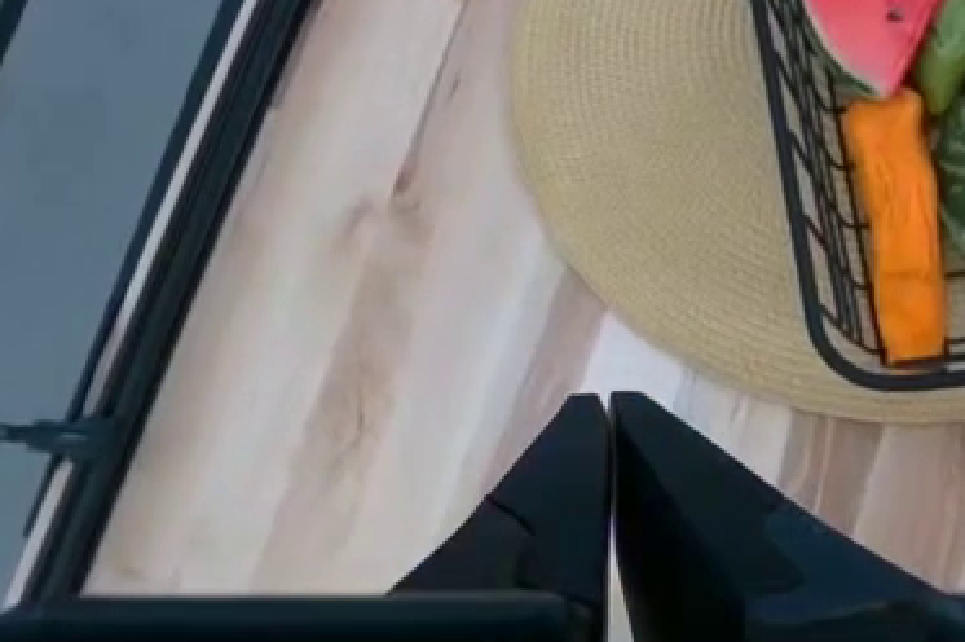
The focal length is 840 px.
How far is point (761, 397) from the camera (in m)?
0.374
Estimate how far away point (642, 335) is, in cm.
39.5
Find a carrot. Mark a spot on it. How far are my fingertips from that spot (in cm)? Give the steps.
Where the fingertips would meet: pixel (602, 432), depth ≈ 11.0 cm
Carrot: pixel (888, 146), depth ≈ 34.6 cm
Ahead = object depth - fingertip depth = 34.6 - 11.0 = 23.6 cm
Right of the fingertips ≈ 14.1 cm
Down from the fingertips ≈ -7.7 cm
Distance = √(ahead² + right² + down²) = √(23.6² + 14.1² + (-7.7)²) = 28.5 cm
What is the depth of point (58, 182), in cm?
169.3
